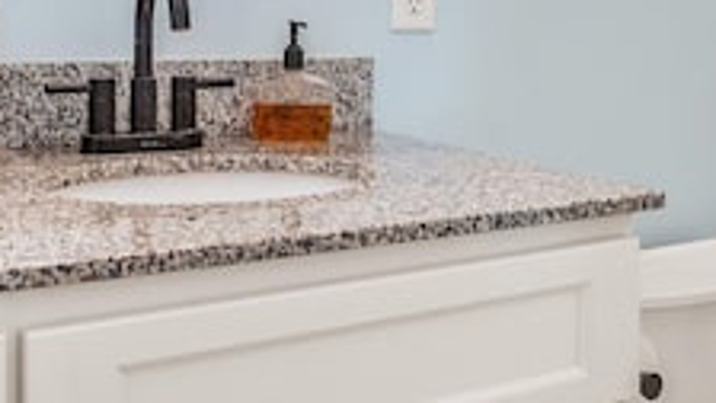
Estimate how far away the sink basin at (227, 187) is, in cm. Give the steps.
Edges: (66, 189), (353, 189)
Physical size ~ 36.5 cm
Size in the image = 353 - 66 = 287 px
Focal length ~ 1100 px
Depth = focal length * physical size / size in the image = 1100 * 36.5 / 287 = 139.9 cm
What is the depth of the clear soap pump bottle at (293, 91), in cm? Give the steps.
Edges: (297, 19), (290, 148)
Physical size ~ 17.6 cm
Size in the image = sqrt((297 - 290)**2 + (148 - 19)**2) = 129 px
Depth = focal length * physical size / size in the image = 1100 * 17.6 / 129 = 150.1 cm
